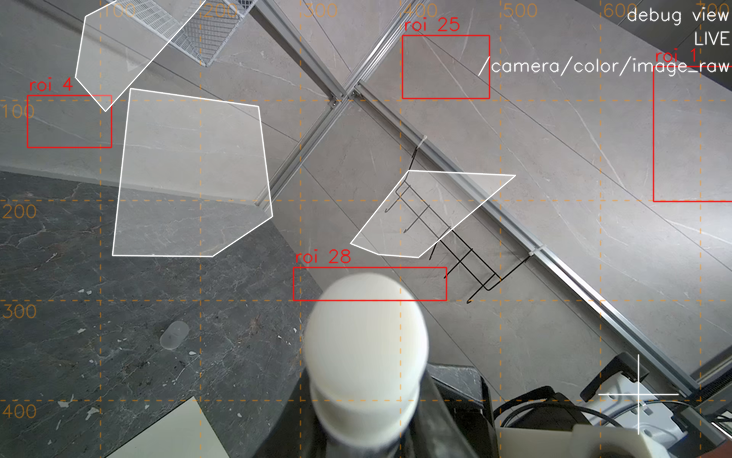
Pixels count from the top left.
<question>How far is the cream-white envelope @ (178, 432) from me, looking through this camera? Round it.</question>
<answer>12 in</answer>
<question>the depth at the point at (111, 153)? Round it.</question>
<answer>18 in</answer>
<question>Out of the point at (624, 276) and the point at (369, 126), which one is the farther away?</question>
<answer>the point at (369, 126)</answer>
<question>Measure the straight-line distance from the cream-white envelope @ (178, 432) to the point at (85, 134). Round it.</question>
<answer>18 in</answer>
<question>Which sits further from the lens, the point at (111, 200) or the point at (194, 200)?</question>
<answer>the point at (194, 200)</answer>
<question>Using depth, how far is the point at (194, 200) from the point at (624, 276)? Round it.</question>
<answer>38 in</answer>
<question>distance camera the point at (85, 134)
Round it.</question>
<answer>17 in</answer>
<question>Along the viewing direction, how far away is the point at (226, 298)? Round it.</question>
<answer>19 in</answer>
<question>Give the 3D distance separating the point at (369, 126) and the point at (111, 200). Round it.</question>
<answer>24 in</answer>
